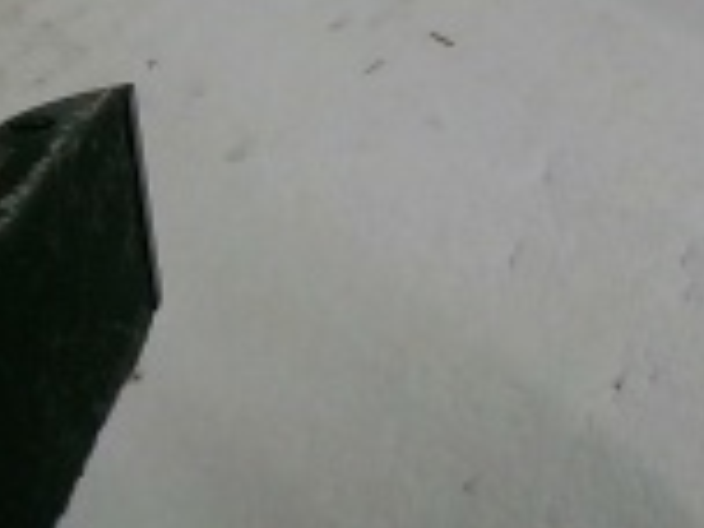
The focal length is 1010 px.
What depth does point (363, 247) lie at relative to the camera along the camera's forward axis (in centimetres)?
16.8

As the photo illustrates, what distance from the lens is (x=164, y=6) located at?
21.0cm

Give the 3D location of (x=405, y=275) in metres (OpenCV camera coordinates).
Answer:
(0.009, 0.002, 0.164)

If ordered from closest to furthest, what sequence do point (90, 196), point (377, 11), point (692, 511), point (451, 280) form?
1. point (90, 196)
2. point (692, 511)
3. point (451, 280)
4. point (377, 11)

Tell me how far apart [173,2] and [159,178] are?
0.049 m

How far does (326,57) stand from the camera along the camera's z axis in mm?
196

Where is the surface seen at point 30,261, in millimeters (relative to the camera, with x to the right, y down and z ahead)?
(-26, 0, 85)

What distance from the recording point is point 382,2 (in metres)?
0.204

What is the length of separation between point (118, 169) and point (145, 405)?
0.198ft

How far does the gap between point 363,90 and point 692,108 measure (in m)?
0.061

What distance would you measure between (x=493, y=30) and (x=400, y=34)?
0.061 ft

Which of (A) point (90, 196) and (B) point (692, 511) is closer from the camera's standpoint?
(A) point (90, 196)

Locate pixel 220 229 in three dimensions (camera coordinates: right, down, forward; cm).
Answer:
(-2.2, -0.6, 17.3)

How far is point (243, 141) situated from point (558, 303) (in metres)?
0.066

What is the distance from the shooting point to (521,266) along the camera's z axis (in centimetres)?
16.2

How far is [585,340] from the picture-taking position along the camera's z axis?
0.501 feet

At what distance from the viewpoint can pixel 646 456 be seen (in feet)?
0.462

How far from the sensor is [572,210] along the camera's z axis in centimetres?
16.8

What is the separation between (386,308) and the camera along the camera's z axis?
6.30 inches

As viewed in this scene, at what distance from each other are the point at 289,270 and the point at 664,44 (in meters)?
0.086

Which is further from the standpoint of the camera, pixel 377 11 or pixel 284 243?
pixel 377 11

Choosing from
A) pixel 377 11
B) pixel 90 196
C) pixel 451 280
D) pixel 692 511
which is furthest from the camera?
pixel 377 11

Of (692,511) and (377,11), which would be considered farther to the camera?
(377,11)
